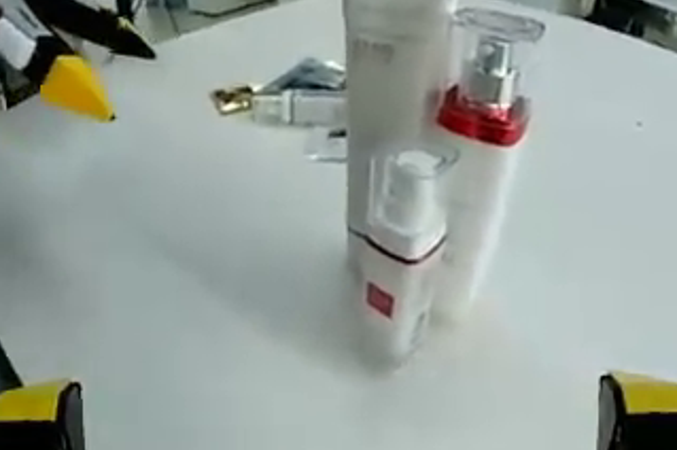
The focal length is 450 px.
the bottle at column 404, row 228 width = 3.2 centimeters
